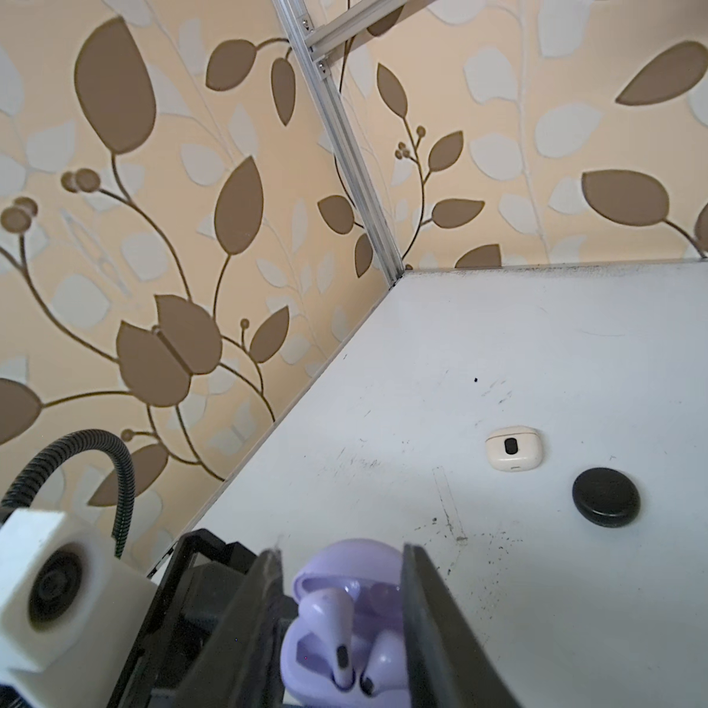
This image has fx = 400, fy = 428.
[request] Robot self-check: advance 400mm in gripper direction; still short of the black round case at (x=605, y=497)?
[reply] no
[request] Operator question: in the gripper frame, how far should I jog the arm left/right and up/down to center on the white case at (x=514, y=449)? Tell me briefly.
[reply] It's 179mm right and 184mm down.
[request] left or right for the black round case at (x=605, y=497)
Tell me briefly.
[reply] That's right.
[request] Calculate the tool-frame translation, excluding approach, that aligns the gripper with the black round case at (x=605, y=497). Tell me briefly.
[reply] Move the gripper 228mm right and 174mm down.
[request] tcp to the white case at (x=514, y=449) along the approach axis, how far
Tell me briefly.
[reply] Close to 252mm.
